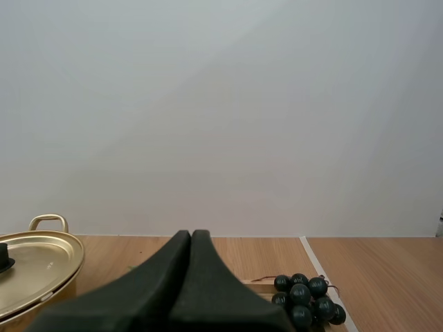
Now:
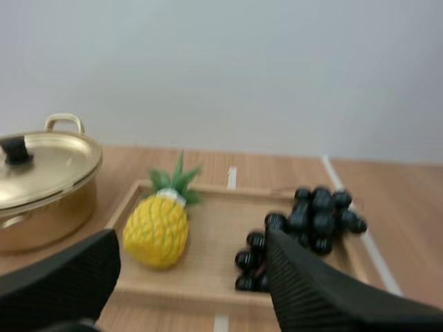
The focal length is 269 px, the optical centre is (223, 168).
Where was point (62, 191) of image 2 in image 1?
[40, 302]
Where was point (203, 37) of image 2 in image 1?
[181, 136]
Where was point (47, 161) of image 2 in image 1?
[28, 266]
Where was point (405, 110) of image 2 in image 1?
[367, 188]
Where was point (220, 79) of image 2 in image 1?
[198, 170]
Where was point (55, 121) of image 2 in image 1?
[40, 220]
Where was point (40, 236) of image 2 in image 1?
out of view
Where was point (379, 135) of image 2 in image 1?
[349, 212]
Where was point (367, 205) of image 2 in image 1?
[347, 285]
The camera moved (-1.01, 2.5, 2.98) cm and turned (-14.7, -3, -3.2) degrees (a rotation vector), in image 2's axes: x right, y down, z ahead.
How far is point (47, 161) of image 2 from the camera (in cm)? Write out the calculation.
In image 1: (28, 266)
Lens distortion: small
Without the rotation = (28, 266) rotated by (14.7, 3, 3.2) degrees = (55, 182)
Disparity in y = 182 - 161 = 21 px
Pixels from centre = 182 - 168 = 14 px
Depth = (focal length × move down - pixels from centre × move ahead) / disparity = (269 × 2.5 - 14 × 2.98) / 21 = (672.5 - 41.72) / 21 = 630.78 / 21 = 30.0 cm
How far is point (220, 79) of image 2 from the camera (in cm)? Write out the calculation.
In image 1: (198, 170)
Lens distortion: small
Without the rotation = (198, 170) rotated by (14.7, 3, 3.2) degrees = (214, 99)
Disparity in y = 99 - 79 = 20 px
Pixels from centre = 99 - 168 = -69 px
Depth = (focal length × move down - pixels from centre × move ahead) / disparity = (269 × 2.5 - (-69) × 2.98) / 20 = (672.5 - (-205.62)) / 20 = 878.12 / 20 = 43.9 cm
